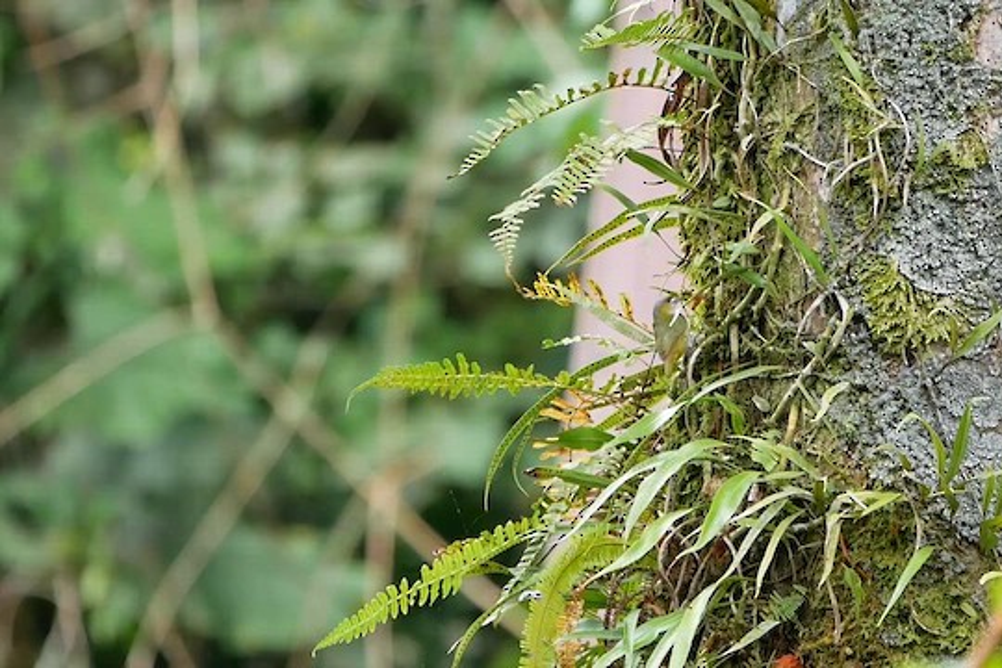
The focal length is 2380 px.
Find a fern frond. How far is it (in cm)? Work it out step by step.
Position in the image: (464, 379)
Opposite edges: (355, 388), (585, 383)
Apparent size = √((585 − 355)² + (388 − 383)²) = 230 px
Physical size ≈ 28.7 cm
Distance from the camera = focal length × physical size / apparent size = 2380 × 28.7 / 230 = 297.0 cm
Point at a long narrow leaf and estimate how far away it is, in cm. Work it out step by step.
Position in the image: (906, 579)
Opposite edges: (876, 624), (928, 546)
Apparent size = √((928 − 876)² + (624 − 546)²) = 94 px
Physical size ≈ 10.4 cm
Distance from the camera = focal length × physical size / apparent size = 2380 × 10.4 / 94 = 263.3 cm
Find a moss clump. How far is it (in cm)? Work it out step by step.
Position in the image: (904, 308)
Opposite edges: (858, 271), (947, 342)
Apparent size = √((947 − 858)² + (342 − 271)²) = 114 px
Physical size ≈ 13.1 cm
Distance from the camera = focal length × physical size / apparent size = 2380 × 13.1 / 114 = 273.5 cm
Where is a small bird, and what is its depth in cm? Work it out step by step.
Position in the image: (670, 333)
Opposite edges: (668, 297), (672, 372)
Apparent size = √((672 − 668)² + (372 − 297)²) = 75 px
Physical size ≈ 9.3 cm
Distance from the camera = focal length × physical size / apparent size = 2380 × 9.3 / 75 = 295.1 cm
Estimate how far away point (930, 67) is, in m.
2.77
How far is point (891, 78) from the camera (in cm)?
278.6
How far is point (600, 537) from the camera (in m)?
2.87
